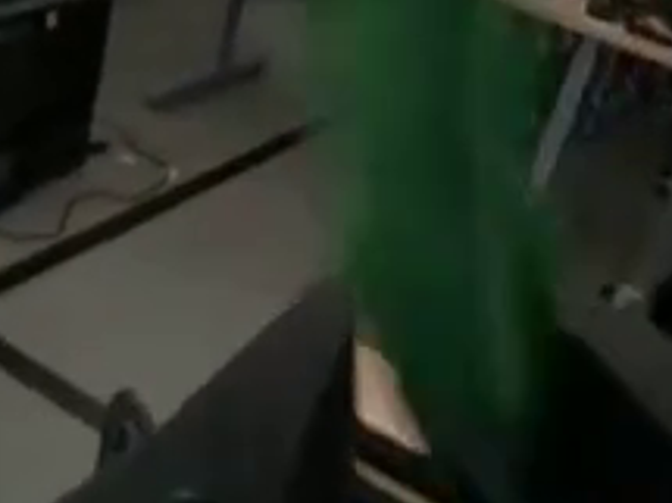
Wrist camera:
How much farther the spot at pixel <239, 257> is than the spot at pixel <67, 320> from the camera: 0.37 m.
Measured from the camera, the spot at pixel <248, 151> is 3.08 m away.
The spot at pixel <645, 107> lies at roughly 4.11 m from the camera.
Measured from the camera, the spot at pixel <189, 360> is 2.18 m away.
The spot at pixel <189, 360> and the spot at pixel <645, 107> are 2.64 m apart.
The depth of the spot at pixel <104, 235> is 2.49 m.
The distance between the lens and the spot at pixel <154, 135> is 3.01 m.
